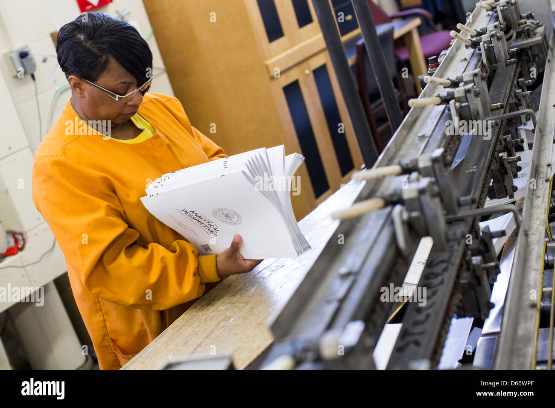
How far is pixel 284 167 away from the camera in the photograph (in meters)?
1.36

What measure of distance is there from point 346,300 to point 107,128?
1.00 m

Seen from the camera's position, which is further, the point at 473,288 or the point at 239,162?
the point at 239,162

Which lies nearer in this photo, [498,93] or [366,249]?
[366,249]

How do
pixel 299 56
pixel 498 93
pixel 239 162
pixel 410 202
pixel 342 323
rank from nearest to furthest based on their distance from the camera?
pixel 342 323, pixel 410 202, pixel 239 162, pixel 498 93, pixel 299 56

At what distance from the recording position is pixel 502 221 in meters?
1.68

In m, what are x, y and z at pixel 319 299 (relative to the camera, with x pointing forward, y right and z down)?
(0.83, 0.07, 0.15)

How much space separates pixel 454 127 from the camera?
1.32 meters

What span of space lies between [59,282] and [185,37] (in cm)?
177

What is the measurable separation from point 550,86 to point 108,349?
1.85m

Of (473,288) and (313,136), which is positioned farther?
(313,136)

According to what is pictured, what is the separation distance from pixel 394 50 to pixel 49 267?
2950 millimetres

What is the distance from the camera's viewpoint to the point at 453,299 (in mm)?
1003

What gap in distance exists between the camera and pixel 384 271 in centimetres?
86

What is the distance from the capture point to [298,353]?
0.72m

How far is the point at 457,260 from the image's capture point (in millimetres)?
1058

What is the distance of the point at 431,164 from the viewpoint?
99cm

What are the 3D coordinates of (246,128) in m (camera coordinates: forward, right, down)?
(3.55, -0.21, -0.50)

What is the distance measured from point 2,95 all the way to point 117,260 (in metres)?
1.82

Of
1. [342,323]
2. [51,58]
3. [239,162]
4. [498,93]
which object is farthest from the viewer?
[51,58]

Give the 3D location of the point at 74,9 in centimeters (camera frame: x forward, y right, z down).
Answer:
(309, -117, -112)

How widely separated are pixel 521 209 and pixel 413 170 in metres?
0.70

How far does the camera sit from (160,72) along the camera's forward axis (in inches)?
134
